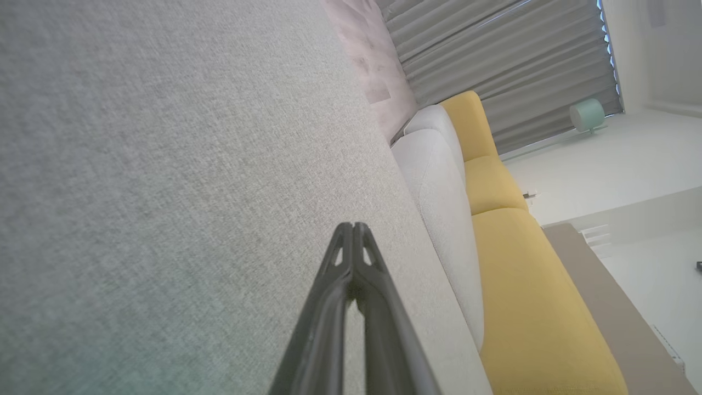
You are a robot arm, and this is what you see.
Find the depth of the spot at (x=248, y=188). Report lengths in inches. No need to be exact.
Around 6 inches
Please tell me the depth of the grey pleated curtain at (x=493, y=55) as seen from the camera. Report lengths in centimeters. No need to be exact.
Around 298 centimeters
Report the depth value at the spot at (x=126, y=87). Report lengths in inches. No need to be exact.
Around 4 inches
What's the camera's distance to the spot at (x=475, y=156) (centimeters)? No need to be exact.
Around 266 centimeters
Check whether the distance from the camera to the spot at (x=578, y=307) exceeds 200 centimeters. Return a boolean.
False
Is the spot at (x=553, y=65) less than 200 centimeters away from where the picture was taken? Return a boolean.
False
